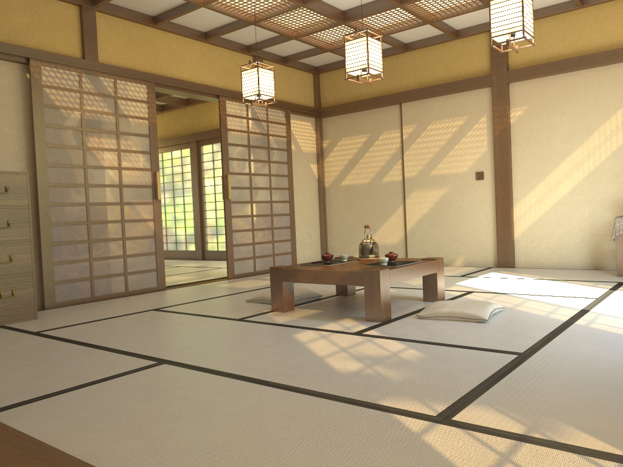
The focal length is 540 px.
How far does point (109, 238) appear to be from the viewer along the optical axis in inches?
213

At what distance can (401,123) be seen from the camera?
292 inches

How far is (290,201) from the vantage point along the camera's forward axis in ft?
24.9

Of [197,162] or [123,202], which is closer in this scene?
[123,202]

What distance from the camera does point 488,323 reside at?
3447 mm

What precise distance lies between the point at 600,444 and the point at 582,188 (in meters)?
5.06

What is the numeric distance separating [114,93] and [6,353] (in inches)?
123

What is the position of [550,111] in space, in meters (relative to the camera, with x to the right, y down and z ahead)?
(2.76, -1.41, 6.23)

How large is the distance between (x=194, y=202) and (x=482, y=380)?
8.44m

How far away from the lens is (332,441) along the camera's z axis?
1758 mm

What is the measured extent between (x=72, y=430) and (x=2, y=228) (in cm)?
277

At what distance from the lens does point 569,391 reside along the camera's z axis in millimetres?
2127

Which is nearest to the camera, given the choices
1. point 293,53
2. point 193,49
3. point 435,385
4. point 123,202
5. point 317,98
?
point 435,385

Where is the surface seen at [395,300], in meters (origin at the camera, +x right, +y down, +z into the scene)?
(0.70, 0.56, 4.48)

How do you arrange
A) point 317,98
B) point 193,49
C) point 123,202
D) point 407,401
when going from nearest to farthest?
point 407,401
point 123,202
point 193,49
point 317,98

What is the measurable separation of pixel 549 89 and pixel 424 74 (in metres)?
1.62

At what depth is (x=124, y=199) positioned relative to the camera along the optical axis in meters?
5.54

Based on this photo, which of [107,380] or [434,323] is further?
[434,323]

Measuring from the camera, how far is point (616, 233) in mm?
5293

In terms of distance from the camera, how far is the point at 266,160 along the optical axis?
7219 mm

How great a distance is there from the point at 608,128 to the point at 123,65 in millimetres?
5250

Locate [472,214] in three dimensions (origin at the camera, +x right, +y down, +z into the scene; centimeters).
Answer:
(205, -24, 687)

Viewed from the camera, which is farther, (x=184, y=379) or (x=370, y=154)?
(x=370, y=154)
